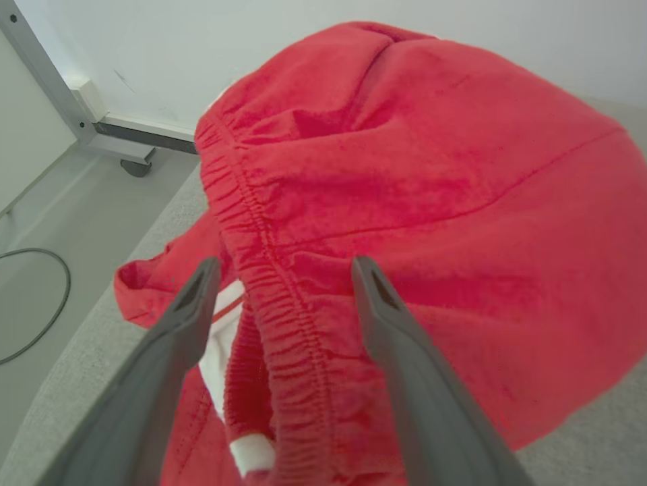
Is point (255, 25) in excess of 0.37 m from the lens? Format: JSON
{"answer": true}
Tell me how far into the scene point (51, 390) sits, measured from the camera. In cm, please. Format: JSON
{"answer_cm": 16.8}
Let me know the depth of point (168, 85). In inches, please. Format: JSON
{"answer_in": 25.9}
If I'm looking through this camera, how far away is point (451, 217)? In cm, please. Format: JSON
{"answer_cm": 13.9}
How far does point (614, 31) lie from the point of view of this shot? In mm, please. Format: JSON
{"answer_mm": 426}
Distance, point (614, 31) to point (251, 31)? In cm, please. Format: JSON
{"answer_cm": 49.9}
